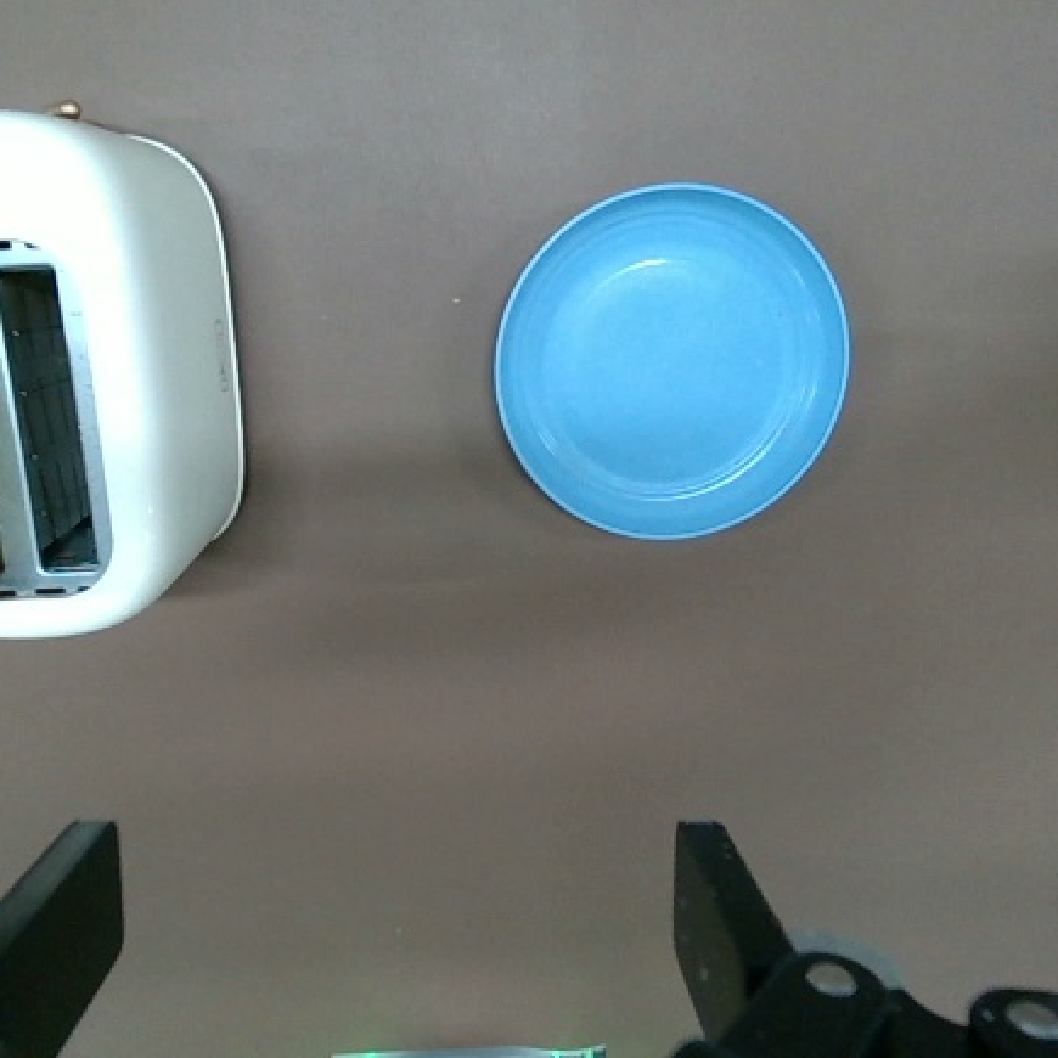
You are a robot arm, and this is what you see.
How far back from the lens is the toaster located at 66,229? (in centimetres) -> The depth is 37.0 centimetres.
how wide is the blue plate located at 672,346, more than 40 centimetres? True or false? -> false
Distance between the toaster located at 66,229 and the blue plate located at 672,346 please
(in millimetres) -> I get 325 millimetres.
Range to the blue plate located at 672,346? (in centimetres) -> The camera is 53.9 centimetres from the blue plate located at 672,346.
